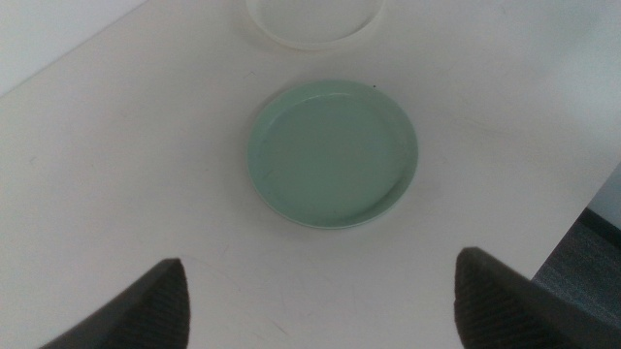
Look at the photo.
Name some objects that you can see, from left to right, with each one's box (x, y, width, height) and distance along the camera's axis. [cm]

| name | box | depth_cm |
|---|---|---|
| white plastic ring | [246, 0, 138, 50] | 62.6 |
| green plate | [247, 80, 170, 149] | 50.6 |

